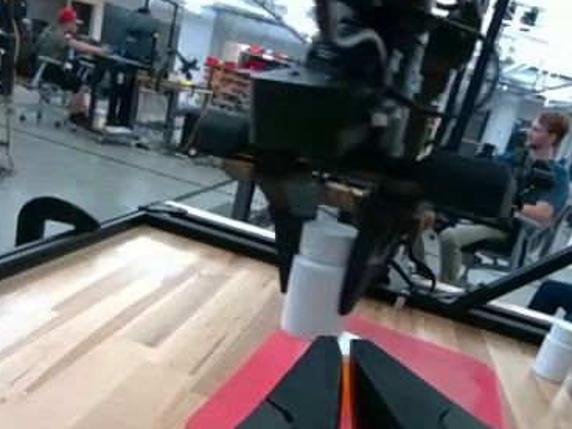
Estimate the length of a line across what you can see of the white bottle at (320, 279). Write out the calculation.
True span ≈ 3.1 cm
Endpoints: (289, 275), (340, 283)
Span in pixels = sqrt((340 - 289)^2 + (283 - 275)^2) = 52 px
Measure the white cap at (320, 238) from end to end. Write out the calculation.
True span ≈ 2.9 cm
Endpoints: (301, 234), (349, 246)
Span in pixels = sqrt((349 - 301)^2 + (246 - 234)^2) = 49 px
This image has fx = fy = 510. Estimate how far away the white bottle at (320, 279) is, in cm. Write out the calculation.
Depth = focal length * true span / span in pixels = 510 * 3.1 / 52 = 30.4 cm
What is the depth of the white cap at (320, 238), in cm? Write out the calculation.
Depth = focal length * true span / span in pixels = 510 * 2.9 / 49 = 30.2 cm
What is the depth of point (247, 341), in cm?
52.6
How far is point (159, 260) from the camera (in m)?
0.67
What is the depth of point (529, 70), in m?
4.11
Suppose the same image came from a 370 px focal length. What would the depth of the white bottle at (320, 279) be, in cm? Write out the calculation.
Depth = focal length * true span / span in pixels = 370 * 3.1 / 52 = 22.1 cm
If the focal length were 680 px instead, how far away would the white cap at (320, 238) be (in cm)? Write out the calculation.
Depth = focal length * true span / span in pixels = 680 * 2.9 / 49 = 40.2 cm
